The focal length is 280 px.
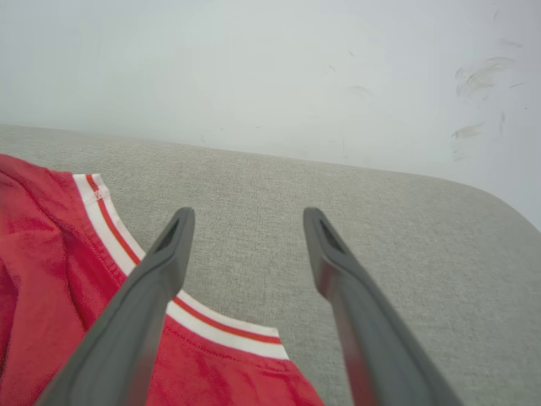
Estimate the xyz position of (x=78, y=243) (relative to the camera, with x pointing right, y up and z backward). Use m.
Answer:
(-0.112, -0.024, -0.152)

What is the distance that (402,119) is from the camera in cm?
49.9

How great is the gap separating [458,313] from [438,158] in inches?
16.16

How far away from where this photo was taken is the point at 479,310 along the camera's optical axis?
207 millimetres

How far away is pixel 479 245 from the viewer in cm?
27.1

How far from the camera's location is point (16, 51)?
1.477 feet

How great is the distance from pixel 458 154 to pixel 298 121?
0.983 feet

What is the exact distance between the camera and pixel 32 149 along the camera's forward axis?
0.995 feet

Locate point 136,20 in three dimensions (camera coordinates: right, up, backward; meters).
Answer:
(-0.218, 0.298, -0.424)

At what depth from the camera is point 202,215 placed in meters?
0.241

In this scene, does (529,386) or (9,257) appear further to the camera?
(529,386)

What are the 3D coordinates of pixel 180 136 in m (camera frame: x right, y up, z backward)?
(-0.176, 0.130, -0.529)

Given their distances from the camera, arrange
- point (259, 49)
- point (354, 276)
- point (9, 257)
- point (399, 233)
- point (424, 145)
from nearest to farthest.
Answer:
point (354, 276), point (9, 257), point (399, 233), point (259, 49), point (424, 145)

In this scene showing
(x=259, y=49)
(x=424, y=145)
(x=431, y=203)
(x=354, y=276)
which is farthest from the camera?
(x=424, y=145)

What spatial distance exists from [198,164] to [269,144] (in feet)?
0.769

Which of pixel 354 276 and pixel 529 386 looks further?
pixel 529 386

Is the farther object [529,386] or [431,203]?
[431,203]

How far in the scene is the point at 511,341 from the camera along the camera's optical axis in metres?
0.191

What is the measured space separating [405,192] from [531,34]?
0.344 meters

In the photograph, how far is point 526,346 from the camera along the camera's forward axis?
0.623ft

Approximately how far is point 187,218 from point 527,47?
58.8 cm

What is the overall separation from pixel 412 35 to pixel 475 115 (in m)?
0.180

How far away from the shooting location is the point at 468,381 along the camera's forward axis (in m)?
0.164
